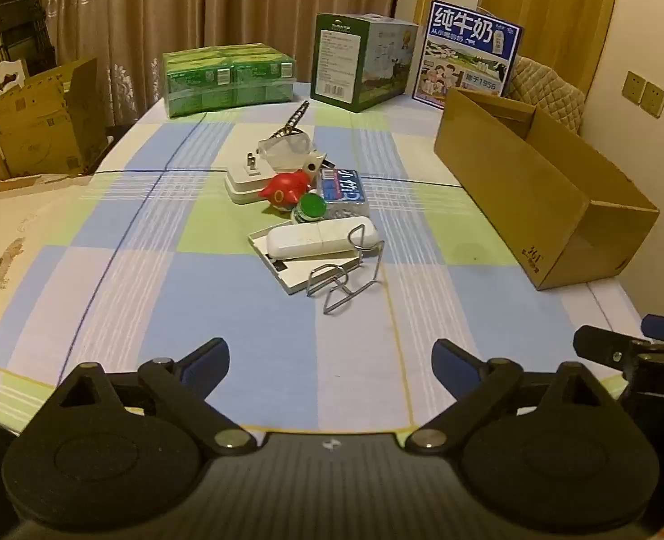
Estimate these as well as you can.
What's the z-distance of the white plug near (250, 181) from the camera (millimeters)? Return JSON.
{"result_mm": 387}
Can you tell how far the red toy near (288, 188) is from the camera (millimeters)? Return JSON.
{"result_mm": 367}
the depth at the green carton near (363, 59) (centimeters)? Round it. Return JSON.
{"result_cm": 56}
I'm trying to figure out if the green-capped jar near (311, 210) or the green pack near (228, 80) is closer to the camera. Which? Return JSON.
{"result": "green-capped jar"}
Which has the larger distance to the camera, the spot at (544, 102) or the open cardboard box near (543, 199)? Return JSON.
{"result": "spot at (544, 102)"}
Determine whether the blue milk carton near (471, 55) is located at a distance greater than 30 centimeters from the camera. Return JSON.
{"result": true}
